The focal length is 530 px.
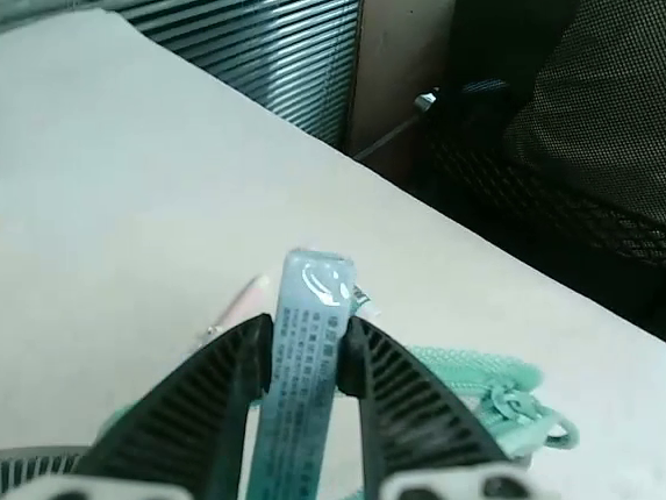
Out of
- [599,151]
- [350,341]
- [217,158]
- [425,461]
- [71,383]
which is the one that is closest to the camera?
[425,461]

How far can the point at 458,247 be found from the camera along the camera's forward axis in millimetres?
419

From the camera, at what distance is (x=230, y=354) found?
0.115 meters

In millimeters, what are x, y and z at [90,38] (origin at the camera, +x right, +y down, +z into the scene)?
(-247, -214, 527)

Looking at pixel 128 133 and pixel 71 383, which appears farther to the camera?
pixel 128 133

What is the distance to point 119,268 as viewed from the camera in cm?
36.4

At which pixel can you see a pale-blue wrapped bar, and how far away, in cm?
(314, 281), 13.6 cm

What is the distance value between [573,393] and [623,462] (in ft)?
0.153

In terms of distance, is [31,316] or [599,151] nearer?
[31,316]

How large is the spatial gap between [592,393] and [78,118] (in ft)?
1.486

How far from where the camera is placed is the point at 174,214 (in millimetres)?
399

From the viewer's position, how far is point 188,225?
39.5 cm

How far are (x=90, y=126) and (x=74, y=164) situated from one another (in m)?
0.049

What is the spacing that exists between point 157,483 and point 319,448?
70 millimetres

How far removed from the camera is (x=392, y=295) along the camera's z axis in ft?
1.258

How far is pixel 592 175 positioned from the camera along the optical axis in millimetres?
718

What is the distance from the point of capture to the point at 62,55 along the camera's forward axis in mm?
504

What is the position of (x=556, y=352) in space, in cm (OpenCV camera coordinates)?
(15.3, 7.0, 37.0)
